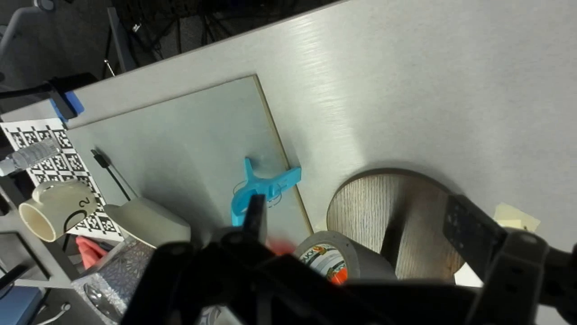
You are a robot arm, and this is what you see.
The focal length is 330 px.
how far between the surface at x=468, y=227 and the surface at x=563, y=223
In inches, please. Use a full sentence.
The surface at x=468, y=227 and the surface at x=563, y=223 are 11.4in apart.
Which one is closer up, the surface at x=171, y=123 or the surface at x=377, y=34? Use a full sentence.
Between the surface at x=171, y=123 and the surface at x=377, y=34, the one more in the foreground is the surface at x=377, y=34.
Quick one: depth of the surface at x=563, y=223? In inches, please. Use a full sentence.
The distance between the camera and the surface at x=563, y=223 comes out to 13.3in.
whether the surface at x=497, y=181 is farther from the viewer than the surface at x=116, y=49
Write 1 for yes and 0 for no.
0
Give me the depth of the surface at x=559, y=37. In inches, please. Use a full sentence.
The surface at x=559, y=37 sits 10.4in from the camera.
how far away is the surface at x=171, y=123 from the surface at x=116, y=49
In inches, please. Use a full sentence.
Between the surface at x=116, y=49 and the surface at x=171, y=123, the distance is 49.0in.
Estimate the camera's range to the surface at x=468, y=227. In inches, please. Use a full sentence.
Measured from the camera, the surface at x=468, y=227 is 5.4in away.
